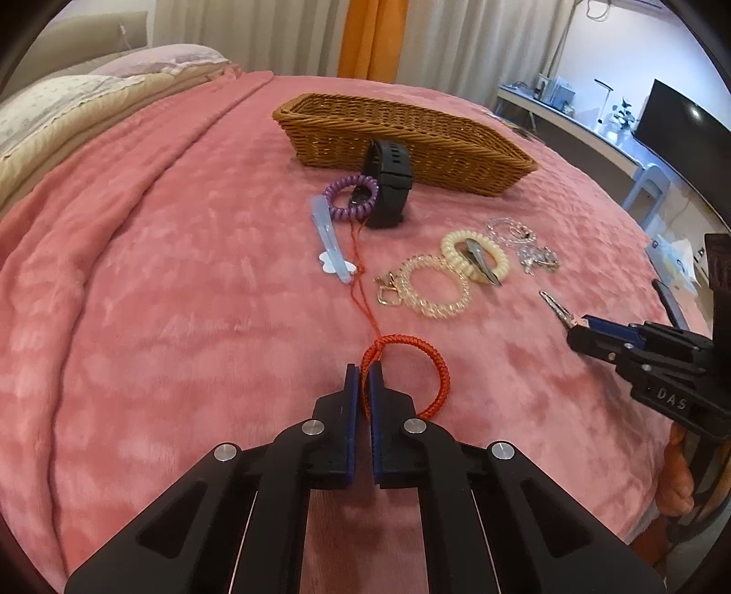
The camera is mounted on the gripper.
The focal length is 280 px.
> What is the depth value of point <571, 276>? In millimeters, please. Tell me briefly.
The estimated depth of point <571, 276> from the camera is 218 mm.
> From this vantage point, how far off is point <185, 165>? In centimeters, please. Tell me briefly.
From the viewpoint of this photo, point <185, 165> is 24.8 cm away.
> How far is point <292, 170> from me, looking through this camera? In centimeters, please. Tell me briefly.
Point <292, 170> lies at roughly 25.5 cm from the camera.
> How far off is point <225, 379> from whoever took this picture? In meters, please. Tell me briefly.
Seen from the camera, point <225, 379> lies at a depth of 0.114 m.
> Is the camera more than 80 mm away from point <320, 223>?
yes
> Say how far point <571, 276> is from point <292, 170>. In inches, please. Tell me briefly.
The Euclidean distance from point <571, 276> to point <292, 170> measures 11.7 in.
